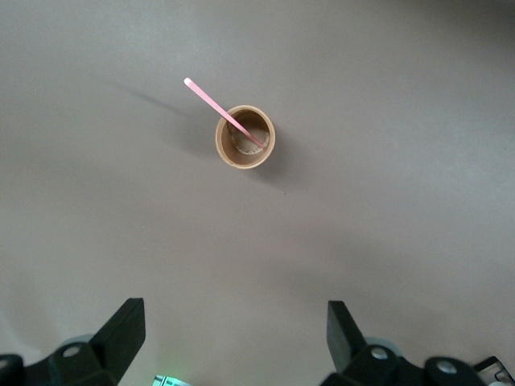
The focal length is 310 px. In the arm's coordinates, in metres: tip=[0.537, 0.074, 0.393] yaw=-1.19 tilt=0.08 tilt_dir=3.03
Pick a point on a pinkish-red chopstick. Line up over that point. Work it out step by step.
Pinkish-red chopstick: pixel (222, 112)
Going straight down, the gripper lands at: (259, 186)
Error right in the picture ≈ -0.043 m
Error up in the picture ≈ 0.118 m
Picture right, in the arm's axes = (cos(yaw), sin(yaw)) = (cos(-1.19), sin(-1.19)) = (0.372, -0.928)
Picture up, in the arm's axes = (-sin(yaw), cos(yaw)) = (0.928, 0.372)
Move = error right × picture right + error up × picture up = -0.043 × (0.372, -0.928) + 0.118 × (0.928, 0.372) = (0.094, 0.084) m
New position = tip + move = (0.537, 0.074) + (0.094, 0.084) = (0.631, 0.158) m
Length of the move = √(0.094² + 0.084²) = 0.126 m
Lined up already (within 0.02 m)? 0.126 ≥ 0.02, so no
